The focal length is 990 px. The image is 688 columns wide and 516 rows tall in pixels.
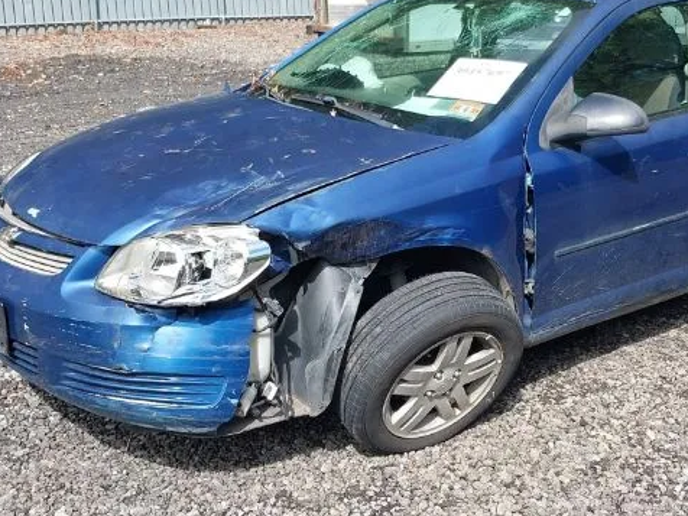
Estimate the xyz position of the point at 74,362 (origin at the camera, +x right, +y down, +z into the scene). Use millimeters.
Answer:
(-835, 322, 3189)

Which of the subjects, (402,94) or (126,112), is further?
(126,112)

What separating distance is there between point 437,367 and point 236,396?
2.36 ft

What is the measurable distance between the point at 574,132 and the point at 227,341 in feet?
4.80

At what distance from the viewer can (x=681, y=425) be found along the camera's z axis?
367cm

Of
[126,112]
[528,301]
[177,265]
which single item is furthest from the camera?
[126,112]

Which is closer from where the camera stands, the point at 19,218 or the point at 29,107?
the point at 19,218

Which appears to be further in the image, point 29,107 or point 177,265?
point 29,107

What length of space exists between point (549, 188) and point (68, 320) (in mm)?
1705

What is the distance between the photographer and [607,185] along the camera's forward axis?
369 centimetres

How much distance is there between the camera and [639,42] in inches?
154

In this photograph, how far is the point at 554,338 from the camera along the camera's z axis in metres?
4.06

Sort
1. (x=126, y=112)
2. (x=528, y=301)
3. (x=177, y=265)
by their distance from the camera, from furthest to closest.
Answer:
(x=126, y=112) → (x=528, y=301) → (x=177, y=265)

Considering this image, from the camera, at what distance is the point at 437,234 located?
11.0ft

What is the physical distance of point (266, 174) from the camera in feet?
11.0

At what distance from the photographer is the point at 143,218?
10.5ft

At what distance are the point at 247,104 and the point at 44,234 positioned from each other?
3.77 ft

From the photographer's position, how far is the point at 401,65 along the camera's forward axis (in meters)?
4.12

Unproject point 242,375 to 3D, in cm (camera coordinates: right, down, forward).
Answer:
(-31, 36, 313)

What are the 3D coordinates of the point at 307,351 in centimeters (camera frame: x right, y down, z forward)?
(-12, 30, 326)

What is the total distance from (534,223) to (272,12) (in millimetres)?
14703

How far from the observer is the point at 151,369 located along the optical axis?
10.1 ft

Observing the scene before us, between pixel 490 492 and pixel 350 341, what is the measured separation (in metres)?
0.69
